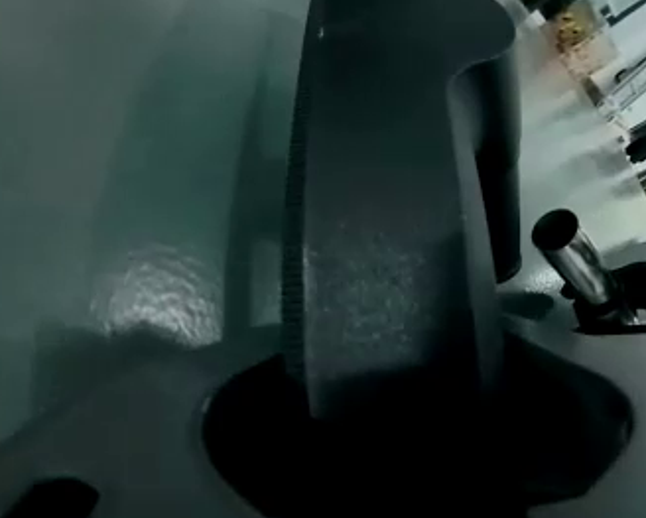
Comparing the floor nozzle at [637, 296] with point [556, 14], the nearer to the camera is the floor nozzle at [637, 296].
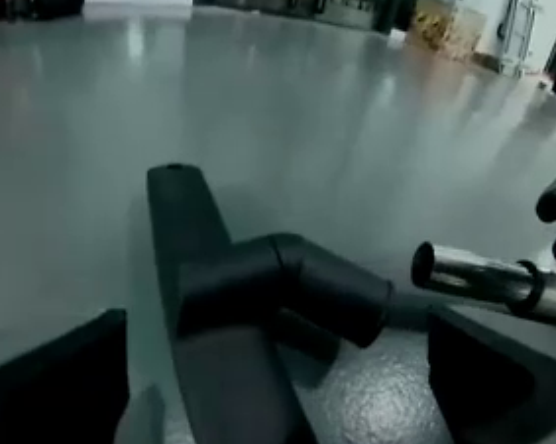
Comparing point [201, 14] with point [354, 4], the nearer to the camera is point [201, 14].
